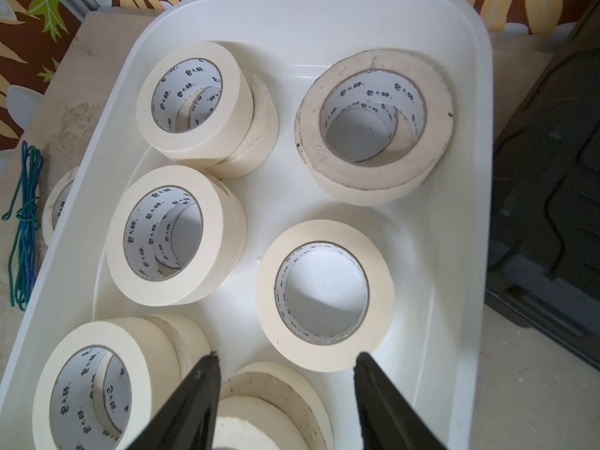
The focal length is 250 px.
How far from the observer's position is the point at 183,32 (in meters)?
0.26

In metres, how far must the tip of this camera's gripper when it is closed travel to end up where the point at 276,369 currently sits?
0.15

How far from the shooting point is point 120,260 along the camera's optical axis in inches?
8.45

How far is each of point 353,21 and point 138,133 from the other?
0.796 ft

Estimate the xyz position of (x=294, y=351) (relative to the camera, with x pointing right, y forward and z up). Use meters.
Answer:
(-0.005, 0.209, -0.098)

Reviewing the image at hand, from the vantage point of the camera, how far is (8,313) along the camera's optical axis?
0.32m

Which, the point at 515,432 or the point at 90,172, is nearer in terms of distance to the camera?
the point at 515,432

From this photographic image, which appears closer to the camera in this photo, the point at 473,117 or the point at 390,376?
the point at 473,117

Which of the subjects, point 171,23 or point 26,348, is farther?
point 171,23

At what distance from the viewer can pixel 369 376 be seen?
82mm

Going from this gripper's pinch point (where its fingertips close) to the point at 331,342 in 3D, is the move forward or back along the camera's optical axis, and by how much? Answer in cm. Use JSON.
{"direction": "forward", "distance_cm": 11.4}

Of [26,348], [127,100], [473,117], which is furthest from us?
[127,100]

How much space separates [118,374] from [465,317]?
12.14 inches

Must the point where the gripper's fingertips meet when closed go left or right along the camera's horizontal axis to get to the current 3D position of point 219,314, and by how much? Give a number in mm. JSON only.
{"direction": "left", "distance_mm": 81}

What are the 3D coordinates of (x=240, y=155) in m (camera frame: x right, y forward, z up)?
(-0.063, 0.261, 0.068)

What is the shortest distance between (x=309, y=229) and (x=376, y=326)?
0.09 metres

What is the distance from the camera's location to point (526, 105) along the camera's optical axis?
0.21 metres

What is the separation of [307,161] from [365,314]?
0.12 meters

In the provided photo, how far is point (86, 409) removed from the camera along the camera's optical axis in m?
0.22

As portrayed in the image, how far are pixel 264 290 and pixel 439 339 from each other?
13.4 cm

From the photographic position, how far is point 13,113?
41.2 cm

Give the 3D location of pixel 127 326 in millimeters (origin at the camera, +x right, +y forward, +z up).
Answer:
(-148, 206, -80)

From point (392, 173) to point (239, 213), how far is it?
15.0 cm

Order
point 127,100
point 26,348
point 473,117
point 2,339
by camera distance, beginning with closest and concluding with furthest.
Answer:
point 473,117 → point 26,348 → point 127,100 → point 2,339

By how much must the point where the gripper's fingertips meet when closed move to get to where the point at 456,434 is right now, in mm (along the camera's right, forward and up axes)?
(86, 42, -51)

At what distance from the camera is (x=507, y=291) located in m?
0.18

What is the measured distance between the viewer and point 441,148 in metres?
0.19
